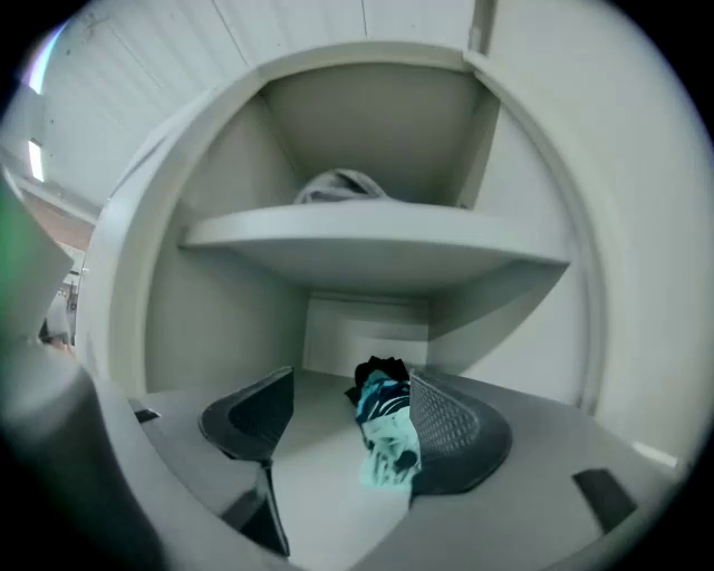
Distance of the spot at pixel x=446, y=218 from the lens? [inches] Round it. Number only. 3
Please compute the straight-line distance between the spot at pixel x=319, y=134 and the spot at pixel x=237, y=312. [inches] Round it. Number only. 11
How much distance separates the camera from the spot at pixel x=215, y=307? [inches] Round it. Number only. 6
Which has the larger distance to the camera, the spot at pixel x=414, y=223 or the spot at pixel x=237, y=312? spot at pixel x=237, y=312
